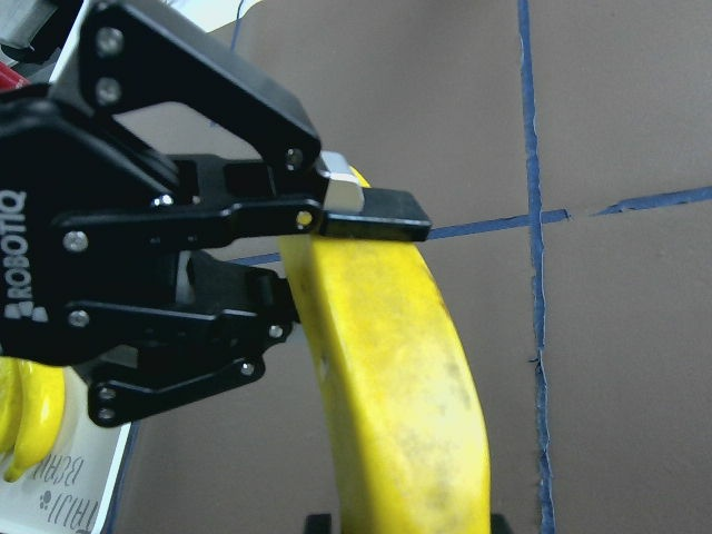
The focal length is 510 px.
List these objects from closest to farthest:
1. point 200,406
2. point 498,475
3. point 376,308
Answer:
1. point 376,308
2. point 498,475
3. point 200,406

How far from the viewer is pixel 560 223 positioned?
389 mm

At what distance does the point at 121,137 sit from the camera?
13.0cm

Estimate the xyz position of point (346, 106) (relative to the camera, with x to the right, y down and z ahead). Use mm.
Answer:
(-12, -173, 559)

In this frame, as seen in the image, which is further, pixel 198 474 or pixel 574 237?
pixel 198 474

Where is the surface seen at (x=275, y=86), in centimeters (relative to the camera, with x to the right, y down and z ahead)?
(-2.2, -4.9, 14.1)

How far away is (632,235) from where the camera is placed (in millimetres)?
359

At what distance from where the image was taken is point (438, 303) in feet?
0.48

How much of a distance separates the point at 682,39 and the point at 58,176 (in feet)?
1.49

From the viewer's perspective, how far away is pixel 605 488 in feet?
1.01

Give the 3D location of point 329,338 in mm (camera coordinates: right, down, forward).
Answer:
(-7, 19, 133)

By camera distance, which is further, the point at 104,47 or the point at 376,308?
the point at 376,308

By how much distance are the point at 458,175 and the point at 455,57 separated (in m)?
0.14

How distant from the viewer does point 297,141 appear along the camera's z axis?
0.14 metres

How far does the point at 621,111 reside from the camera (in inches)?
15.75

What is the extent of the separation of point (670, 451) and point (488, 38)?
1.270ft

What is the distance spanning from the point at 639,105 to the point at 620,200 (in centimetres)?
8.4

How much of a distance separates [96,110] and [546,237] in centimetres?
33.7

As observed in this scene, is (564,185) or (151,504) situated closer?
(564,185)

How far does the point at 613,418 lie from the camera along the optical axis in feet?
1.05

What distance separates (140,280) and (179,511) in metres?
0.39

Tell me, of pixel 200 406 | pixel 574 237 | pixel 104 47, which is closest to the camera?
pixel 104 47

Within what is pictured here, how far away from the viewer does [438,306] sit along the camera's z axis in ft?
0.47
